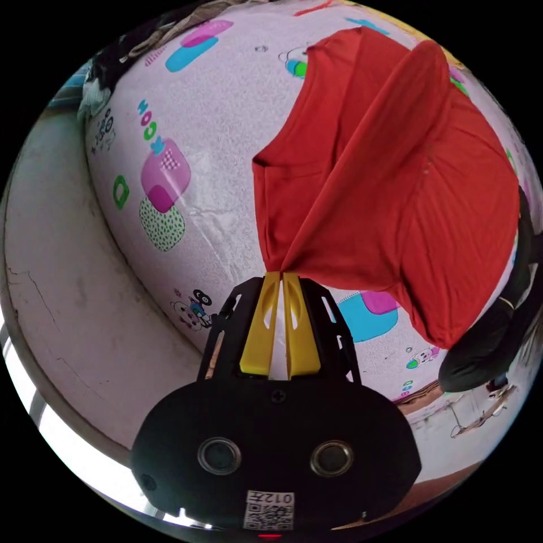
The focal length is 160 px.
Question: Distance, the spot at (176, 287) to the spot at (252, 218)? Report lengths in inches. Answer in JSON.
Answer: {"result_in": 9.2}

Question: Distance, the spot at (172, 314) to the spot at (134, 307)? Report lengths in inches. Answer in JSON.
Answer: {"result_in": 4.3}

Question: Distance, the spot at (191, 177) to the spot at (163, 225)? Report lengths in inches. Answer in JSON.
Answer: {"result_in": 4.3}

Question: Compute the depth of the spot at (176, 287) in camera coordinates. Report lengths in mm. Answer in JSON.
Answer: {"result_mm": 312}

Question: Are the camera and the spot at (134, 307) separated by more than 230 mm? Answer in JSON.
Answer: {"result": true}

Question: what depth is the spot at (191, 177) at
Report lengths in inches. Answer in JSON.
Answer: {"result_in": 7.7}

